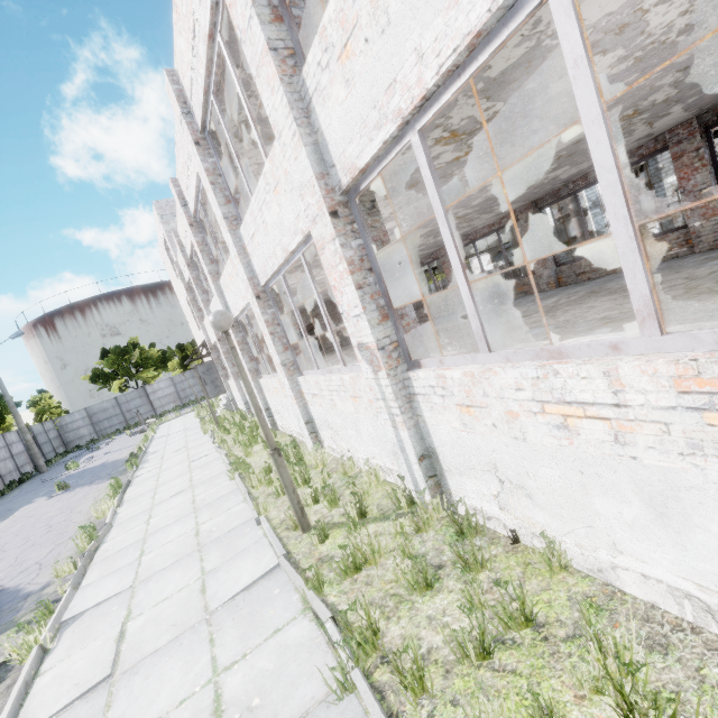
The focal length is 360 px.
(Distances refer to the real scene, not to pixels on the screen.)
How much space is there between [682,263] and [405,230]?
6.85m

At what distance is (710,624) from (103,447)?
35.8 m

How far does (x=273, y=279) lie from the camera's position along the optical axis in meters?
7.59

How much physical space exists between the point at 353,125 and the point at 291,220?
223cm

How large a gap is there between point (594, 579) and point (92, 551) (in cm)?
892

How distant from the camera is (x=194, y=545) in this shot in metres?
6.21

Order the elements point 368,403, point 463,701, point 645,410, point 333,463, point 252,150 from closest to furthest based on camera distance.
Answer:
point 645,410, point 463,701, point 368,403, point 333,463, point 252,150

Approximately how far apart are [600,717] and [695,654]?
2.44 ft

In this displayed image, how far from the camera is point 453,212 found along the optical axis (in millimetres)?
9406

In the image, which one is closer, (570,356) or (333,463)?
(570,356)

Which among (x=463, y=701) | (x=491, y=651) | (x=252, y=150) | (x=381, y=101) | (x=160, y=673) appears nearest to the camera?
(x=463, y=701)

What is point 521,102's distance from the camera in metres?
4.22

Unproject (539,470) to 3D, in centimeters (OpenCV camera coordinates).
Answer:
(156, 96, 310)

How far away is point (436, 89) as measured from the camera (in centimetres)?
269

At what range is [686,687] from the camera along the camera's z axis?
6.98ft

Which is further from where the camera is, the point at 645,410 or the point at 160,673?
the point at 160,673

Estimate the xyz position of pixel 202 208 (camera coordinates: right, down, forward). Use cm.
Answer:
(-467, -450, 1071)

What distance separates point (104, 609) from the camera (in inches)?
207

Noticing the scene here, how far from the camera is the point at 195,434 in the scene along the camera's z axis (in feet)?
59.6

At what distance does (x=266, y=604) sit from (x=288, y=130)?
216 inches

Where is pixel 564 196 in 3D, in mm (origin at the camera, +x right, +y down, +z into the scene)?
(6810, -5362, 11875)

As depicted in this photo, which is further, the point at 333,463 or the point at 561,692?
the point at 333,463

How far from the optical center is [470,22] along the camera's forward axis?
7.33 ft
